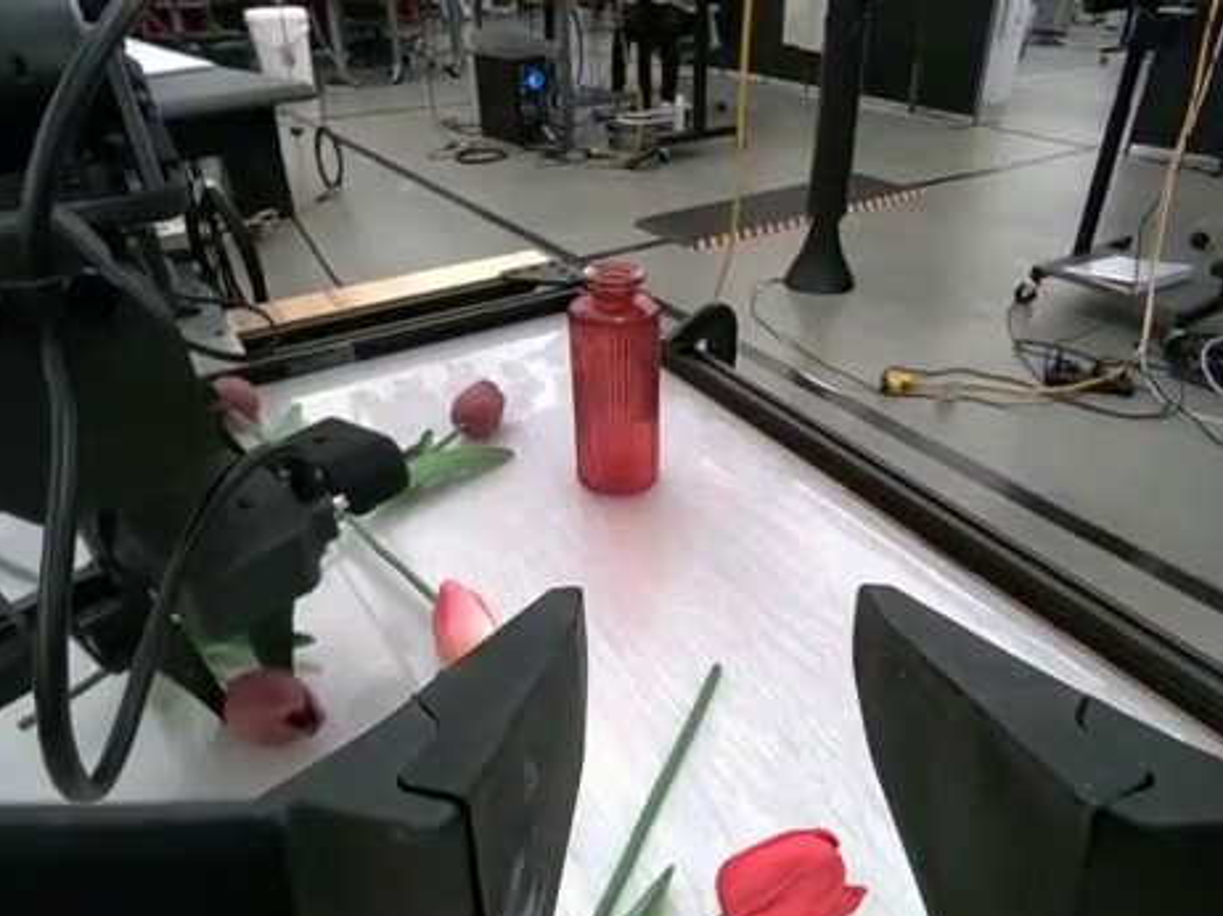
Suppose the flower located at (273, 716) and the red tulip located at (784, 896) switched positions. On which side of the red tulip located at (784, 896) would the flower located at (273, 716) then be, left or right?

right

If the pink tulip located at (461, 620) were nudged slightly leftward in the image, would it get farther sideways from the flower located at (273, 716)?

no

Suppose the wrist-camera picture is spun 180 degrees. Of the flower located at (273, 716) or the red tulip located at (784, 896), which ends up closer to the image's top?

the red tulip

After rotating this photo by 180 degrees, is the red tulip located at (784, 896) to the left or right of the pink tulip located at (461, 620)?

left

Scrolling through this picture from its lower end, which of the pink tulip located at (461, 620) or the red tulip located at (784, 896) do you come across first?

the red tulip

